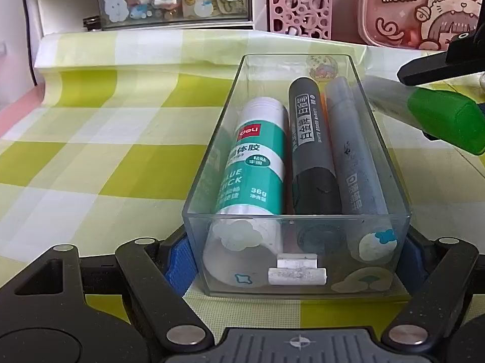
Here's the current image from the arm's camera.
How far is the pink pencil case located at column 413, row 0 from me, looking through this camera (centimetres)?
About 35.5 cm

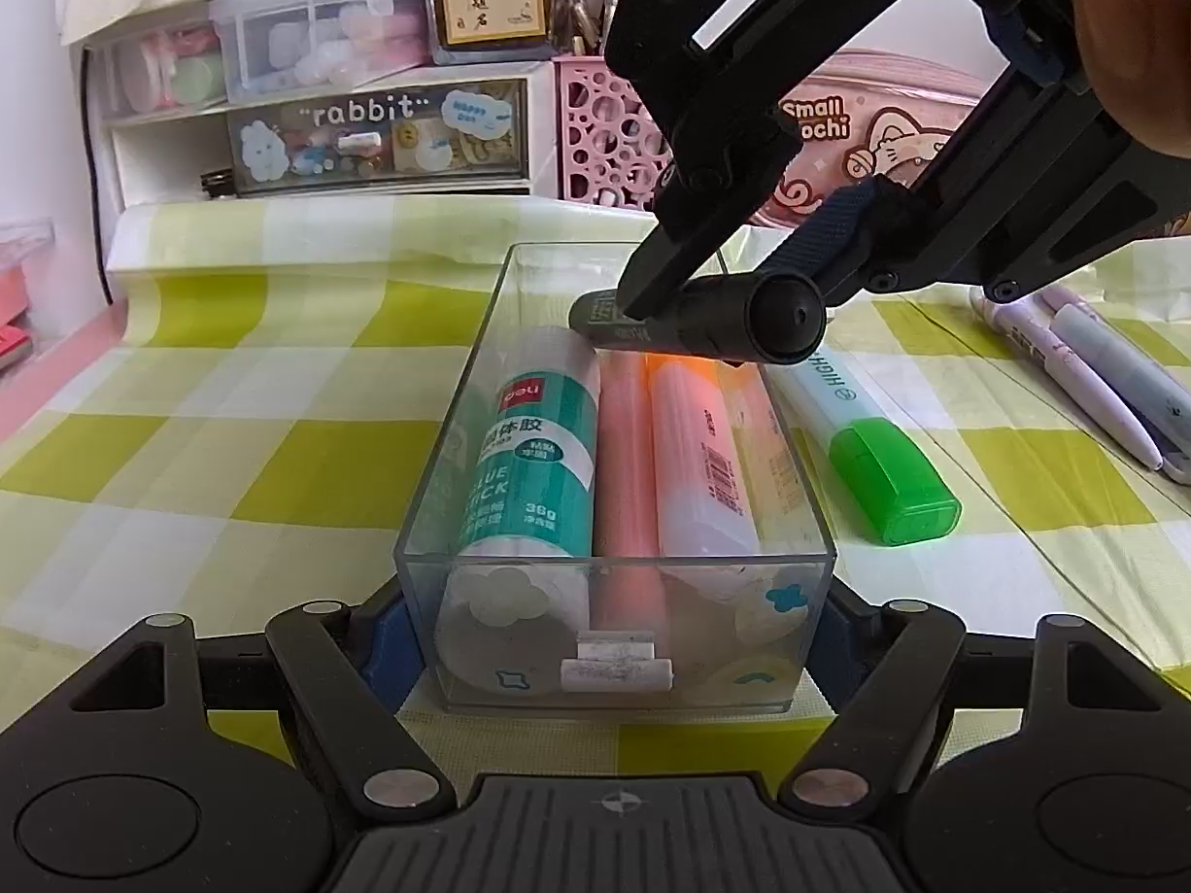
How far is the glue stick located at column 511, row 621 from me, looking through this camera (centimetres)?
About 11.6 cm

